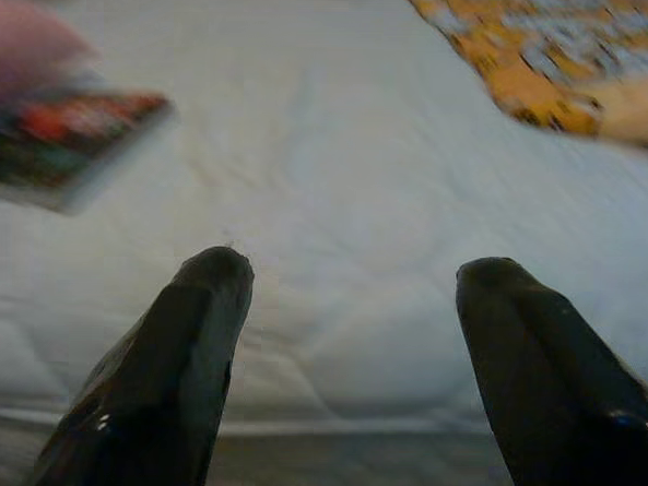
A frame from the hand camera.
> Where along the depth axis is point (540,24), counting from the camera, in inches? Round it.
40 in
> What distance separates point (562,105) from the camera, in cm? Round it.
60 cm
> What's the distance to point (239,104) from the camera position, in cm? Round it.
62 cm
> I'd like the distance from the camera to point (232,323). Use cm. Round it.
9 cm
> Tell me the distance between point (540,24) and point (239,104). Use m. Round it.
0.78 m
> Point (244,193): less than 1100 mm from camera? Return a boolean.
true
